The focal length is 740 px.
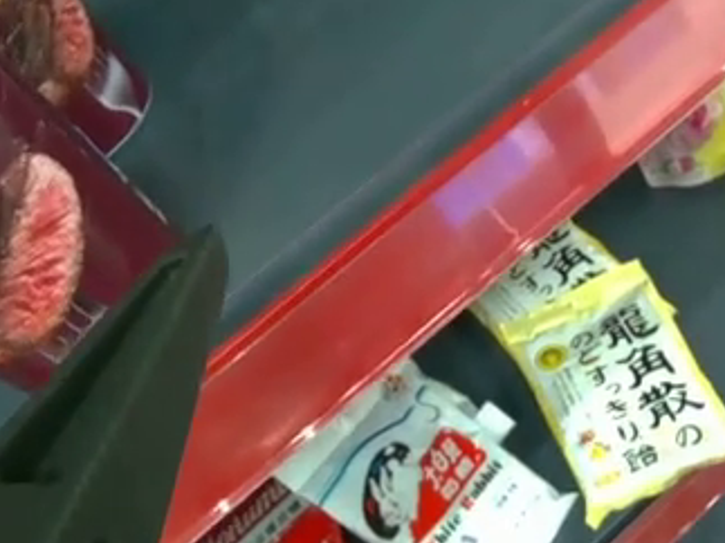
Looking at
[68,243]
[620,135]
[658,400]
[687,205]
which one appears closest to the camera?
[68,243]

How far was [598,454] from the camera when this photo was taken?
1.775 ft

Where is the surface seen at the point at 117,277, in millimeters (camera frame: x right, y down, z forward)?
(-64, 2, 209)

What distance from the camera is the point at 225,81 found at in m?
0.298

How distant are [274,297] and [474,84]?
8.9cm

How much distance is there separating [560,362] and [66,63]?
0.442 meters

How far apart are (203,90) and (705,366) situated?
1.496 ft

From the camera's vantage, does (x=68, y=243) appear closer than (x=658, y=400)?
Yes

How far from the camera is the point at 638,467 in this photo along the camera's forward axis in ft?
1.717

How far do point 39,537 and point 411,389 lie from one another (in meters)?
0.544

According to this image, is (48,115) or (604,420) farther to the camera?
(604,420)

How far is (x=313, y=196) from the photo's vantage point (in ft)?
0.760

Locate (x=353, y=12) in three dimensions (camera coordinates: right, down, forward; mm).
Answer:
(-2, -98, 288)

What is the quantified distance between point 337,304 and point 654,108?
0.123 m

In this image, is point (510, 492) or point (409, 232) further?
point (510, 492)

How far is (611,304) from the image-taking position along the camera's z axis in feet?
1.998

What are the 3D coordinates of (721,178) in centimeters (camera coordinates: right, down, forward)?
(33.5, -8.7, 65.9)

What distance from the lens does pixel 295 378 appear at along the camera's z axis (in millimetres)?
224

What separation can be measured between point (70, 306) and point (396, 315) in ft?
0.293

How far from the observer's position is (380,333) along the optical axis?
22.9cm

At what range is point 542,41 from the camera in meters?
0.227

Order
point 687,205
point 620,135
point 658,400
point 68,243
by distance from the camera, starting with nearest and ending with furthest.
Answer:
point 68,243 → point 620,135 → point 658,400 → point 687,205

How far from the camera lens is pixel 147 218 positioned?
0.734ft
